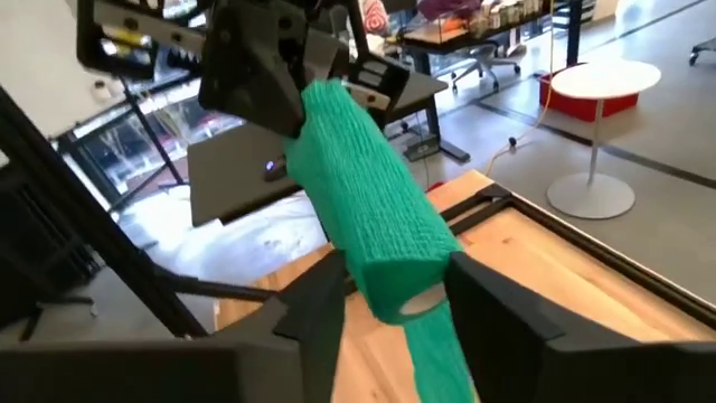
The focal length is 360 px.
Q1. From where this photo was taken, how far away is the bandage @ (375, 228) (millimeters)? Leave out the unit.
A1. 113

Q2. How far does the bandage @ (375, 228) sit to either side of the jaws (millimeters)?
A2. left: 7

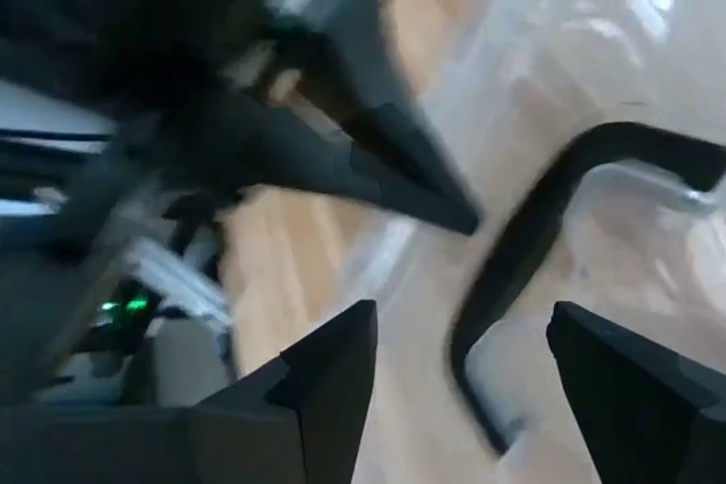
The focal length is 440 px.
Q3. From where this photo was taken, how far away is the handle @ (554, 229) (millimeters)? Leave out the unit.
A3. 133

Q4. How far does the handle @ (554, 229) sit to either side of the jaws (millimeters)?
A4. right: 28

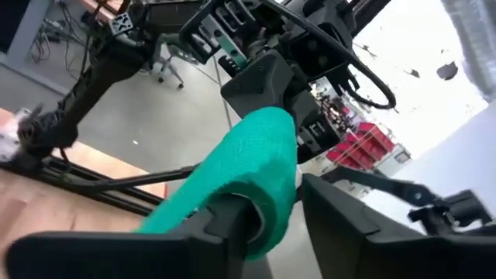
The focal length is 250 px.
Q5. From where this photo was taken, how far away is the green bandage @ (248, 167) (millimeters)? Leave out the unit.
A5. 91

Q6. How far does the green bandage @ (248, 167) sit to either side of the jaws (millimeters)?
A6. left: 11

